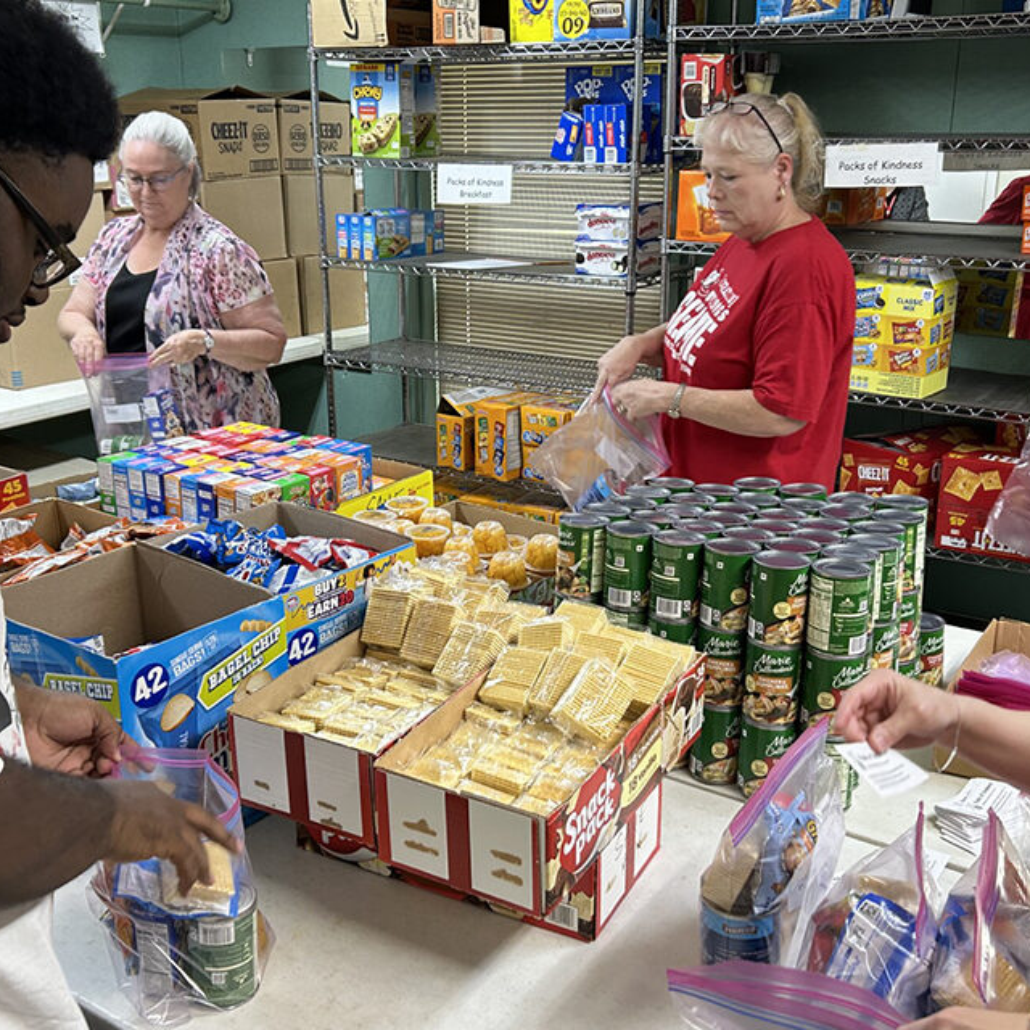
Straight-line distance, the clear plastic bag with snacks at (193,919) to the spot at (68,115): 0.67 metres.
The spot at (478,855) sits 1.30 metres from the camera.
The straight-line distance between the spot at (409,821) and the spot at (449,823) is 0.05 metres.
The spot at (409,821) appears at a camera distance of 1.34 metres.
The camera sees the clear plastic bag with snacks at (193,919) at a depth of 1.26 metres.
